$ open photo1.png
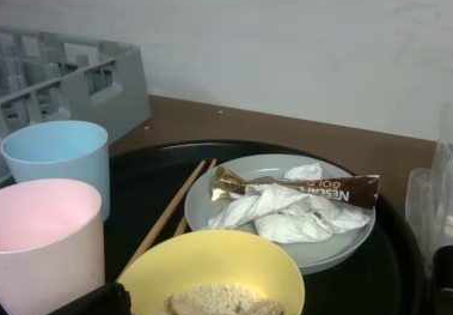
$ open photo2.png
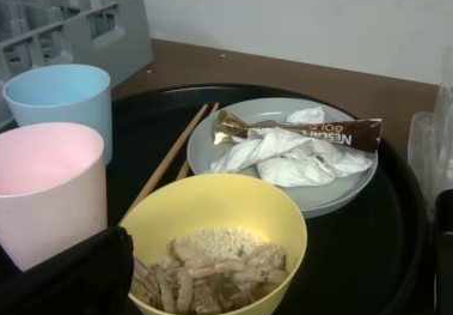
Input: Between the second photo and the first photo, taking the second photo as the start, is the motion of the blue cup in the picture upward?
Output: No.
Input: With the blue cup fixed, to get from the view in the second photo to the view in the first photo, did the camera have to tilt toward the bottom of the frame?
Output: No.
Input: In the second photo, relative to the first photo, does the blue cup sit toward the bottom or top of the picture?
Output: Top.
